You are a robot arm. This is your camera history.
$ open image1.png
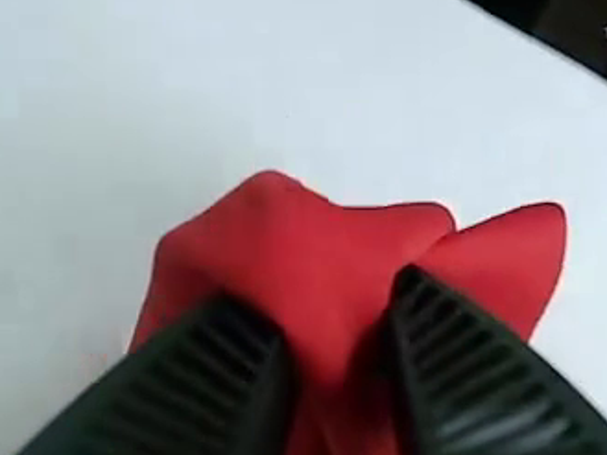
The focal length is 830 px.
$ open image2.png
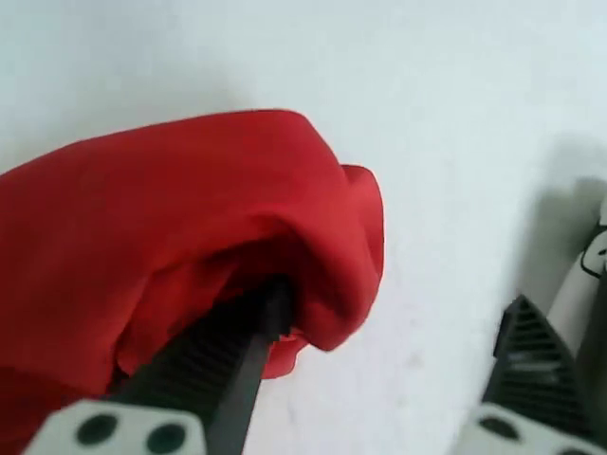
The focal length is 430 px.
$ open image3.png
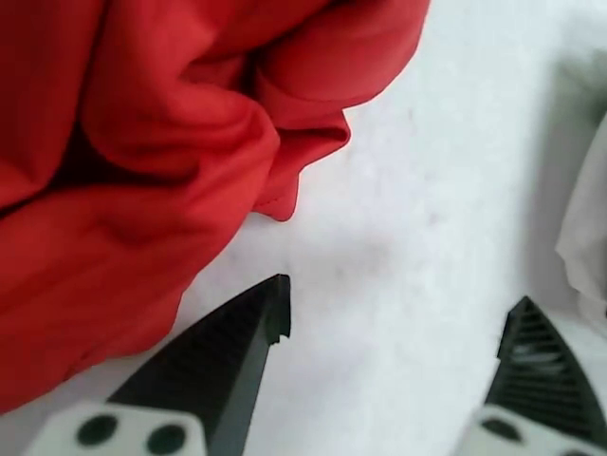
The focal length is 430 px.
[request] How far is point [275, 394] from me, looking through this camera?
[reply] 0.146 m.
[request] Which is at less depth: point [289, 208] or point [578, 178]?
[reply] Point [289, 208] is closer to the camera.
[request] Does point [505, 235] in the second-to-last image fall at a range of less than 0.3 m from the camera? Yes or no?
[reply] yes
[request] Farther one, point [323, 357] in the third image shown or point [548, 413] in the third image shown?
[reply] point [323, 357] in the third image shown
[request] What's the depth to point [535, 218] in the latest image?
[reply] Roughly 0.179 m from the viewpoint.
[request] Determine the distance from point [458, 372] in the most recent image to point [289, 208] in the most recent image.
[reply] It's about 0.087 m.
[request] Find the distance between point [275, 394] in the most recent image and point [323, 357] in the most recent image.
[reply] Around 0.021 m, point to point.
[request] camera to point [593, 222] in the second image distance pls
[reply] It's 0.217 m away.
